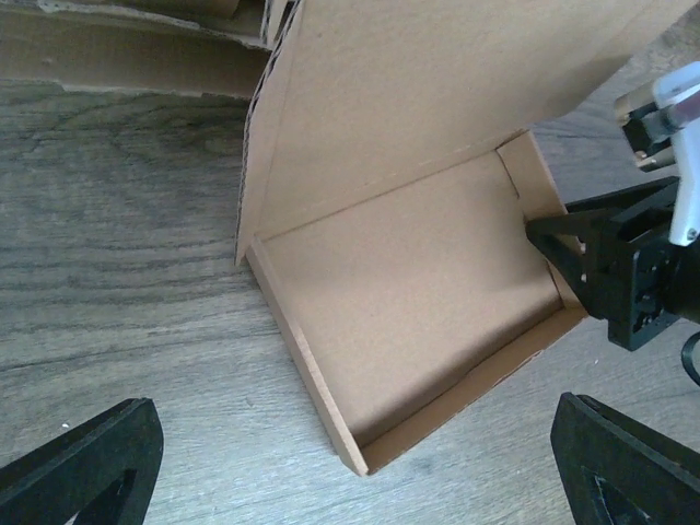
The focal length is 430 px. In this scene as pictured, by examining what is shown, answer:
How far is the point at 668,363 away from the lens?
351 millimetres

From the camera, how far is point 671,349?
35.5 cm

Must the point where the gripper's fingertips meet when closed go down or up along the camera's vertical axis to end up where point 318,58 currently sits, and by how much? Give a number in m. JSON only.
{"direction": "up", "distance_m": 0.088}

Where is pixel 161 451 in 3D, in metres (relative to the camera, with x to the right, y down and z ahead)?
(-0.044, 0.042, 0.097)

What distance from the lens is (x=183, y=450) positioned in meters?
0.212

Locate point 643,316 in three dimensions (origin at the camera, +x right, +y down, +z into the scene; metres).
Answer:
(0.153, 0.027, 0.224)

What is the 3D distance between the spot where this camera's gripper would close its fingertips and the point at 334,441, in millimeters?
150

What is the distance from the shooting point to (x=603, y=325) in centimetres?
32.9

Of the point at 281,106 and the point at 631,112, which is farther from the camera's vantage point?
the point at 631,112

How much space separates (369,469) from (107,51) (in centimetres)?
24.3

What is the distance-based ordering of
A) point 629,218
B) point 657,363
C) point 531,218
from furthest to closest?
point 657,363, point 531,218, point 629,218

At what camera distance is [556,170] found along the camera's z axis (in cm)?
33.3

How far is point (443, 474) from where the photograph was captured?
0.861 ft

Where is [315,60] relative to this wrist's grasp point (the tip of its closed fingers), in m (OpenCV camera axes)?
(-0.011, -0.088, 0.015)

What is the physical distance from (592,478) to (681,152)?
6.87 inches

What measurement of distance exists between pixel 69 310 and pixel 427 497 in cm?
22.2

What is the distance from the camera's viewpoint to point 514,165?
0.309 m

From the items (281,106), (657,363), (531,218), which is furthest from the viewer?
(657,363)

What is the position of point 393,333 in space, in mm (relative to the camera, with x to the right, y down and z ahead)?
(24, 41, 262)

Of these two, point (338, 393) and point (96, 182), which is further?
point (338, 393)

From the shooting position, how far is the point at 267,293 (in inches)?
8.71

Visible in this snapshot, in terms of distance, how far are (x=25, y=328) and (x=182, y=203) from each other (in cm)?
9.2

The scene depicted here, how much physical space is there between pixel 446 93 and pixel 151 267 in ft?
0.536

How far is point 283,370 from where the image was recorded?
0.235 meters

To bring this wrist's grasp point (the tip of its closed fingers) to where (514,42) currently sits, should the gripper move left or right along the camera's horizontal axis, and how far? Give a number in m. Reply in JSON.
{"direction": "right", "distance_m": 0.058}

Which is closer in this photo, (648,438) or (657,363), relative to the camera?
(648,438)

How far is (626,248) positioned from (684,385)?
23.3 cm
